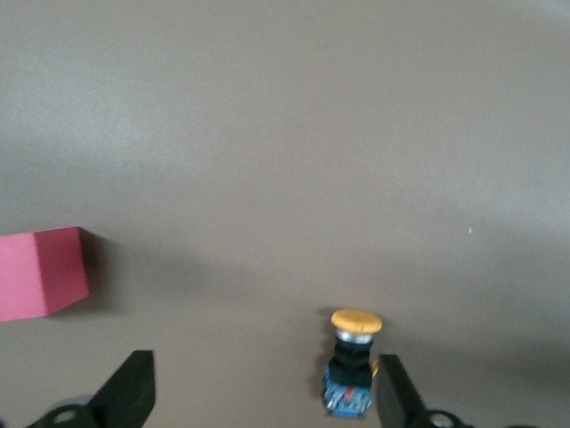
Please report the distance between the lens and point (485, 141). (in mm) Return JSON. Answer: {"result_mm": 323}
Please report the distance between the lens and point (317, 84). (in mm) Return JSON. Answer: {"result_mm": 327}
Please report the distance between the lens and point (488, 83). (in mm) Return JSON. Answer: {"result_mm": 321}
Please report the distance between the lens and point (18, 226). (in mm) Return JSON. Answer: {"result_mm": 340}
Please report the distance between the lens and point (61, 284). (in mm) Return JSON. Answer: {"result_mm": 300}
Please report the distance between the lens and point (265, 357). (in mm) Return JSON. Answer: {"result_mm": 338}
